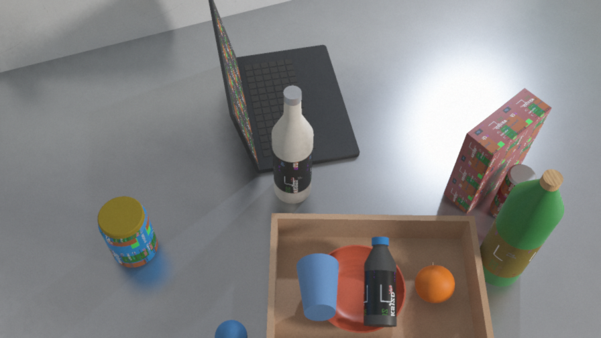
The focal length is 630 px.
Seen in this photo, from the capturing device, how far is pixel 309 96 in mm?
1419

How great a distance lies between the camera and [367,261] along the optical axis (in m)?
1.089

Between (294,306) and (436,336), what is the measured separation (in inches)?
10.24

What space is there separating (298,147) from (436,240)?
34.2cm

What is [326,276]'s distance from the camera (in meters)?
1.065

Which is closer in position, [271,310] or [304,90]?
[271,310]

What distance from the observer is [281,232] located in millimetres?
1220

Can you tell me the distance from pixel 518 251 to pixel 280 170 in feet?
1.466

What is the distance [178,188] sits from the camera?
1295 mm

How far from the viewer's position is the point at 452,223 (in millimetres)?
1183

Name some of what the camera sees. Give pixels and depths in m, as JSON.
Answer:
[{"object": "cup", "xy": [318, 286], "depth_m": 1.051}, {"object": "bottle", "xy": [379, 286], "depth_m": 1.061}, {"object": "laptop", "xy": [264, 98], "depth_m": 1.413}, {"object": "jar", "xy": [127, 231], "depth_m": 1.094}]

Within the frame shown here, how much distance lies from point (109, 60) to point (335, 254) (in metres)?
0.732

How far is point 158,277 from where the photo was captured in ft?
3.895

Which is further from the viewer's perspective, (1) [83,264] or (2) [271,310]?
(1) [83,264]

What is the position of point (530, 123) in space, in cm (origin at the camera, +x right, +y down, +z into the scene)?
(41.5, -8.3, 113.5)

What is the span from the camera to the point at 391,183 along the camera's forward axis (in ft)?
4.290

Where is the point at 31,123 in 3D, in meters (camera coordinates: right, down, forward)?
(-0.590, -0.101, 1.385)

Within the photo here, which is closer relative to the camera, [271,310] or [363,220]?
[271,310]
